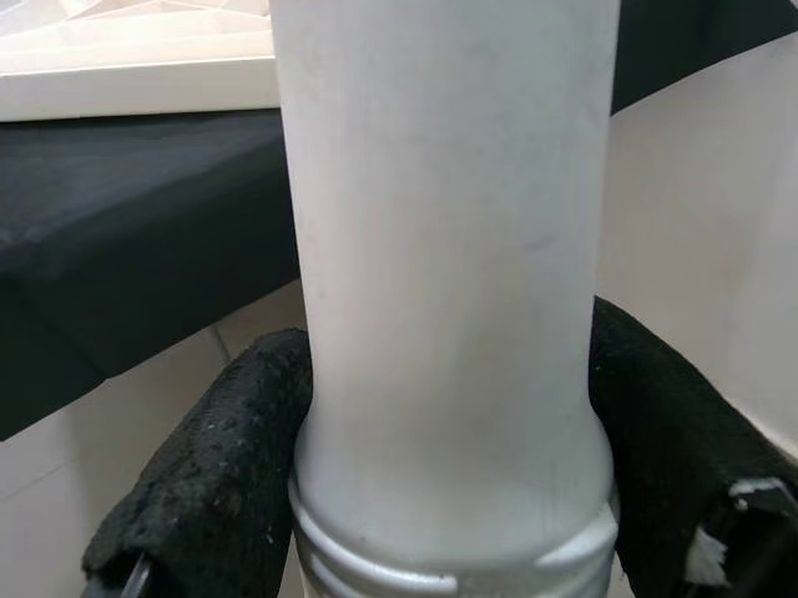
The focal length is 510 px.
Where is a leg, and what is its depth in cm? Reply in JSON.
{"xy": [449, 288], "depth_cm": 5.6}
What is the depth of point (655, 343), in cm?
7.2
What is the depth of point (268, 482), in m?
0.07
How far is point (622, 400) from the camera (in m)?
0.07
